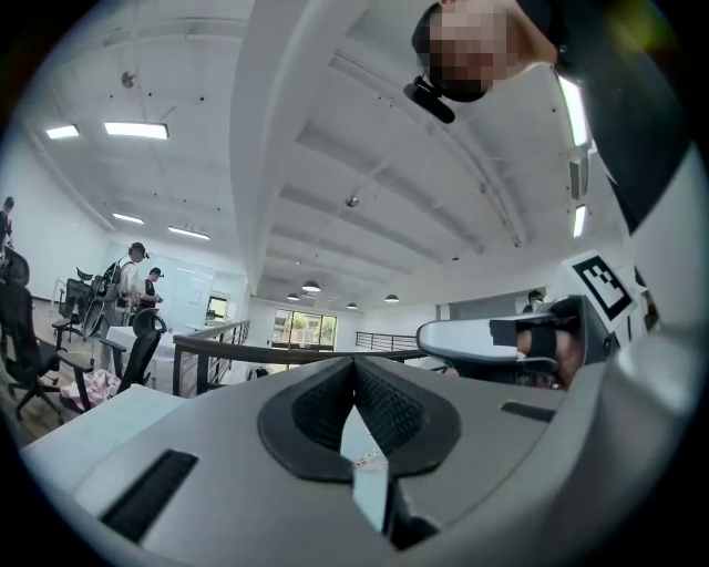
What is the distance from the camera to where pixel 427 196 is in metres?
2.875

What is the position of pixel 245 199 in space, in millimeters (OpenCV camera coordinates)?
(-969, -721, 1276)

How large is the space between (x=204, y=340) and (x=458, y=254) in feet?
20.579

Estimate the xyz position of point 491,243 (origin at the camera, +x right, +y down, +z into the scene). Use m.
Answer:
(4.112, -1.074, 4.041)

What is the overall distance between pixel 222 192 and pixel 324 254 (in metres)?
3.440

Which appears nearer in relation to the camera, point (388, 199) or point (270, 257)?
point (388, 199)

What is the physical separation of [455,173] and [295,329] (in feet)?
25.265

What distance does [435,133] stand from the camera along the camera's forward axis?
1.480 m

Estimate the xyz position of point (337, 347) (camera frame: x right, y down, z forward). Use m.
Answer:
(-0.701, 3.166, 7.398)

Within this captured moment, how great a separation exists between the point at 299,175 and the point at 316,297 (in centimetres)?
543.9

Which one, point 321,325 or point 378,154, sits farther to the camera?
point 321,325

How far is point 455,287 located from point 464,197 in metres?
3.407

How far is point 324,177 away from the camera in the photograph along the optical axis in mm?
2752

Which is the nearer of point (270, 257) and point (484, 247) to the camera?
point (484, 247)

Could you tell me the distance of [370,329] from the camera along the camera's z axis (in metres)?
7.503

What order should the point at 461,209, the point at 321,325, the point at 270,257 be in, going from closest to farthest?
the point at 461,209 → the point at 270,257 → the point at 321,325

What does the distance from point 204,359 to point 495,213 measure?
4.505m

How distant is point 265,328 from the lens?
663.2 cm

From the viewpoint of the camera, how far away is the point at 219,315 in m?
4.589

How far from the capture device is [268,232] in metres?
4.212

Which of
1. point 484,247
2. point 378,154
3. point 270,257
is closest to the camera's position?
point 378,154

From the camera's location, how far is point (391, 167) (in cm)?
236.4

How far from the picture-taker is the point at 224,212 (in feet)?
11.667
